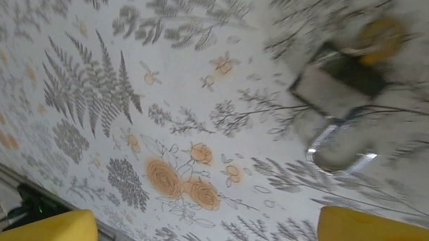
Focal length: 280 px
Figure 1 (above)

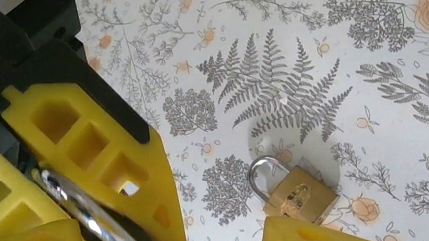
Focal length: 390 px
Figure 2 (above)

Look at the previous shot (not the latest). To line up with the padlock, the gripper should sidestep right.
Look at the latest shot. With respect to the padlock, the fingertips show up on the left side of the frame.
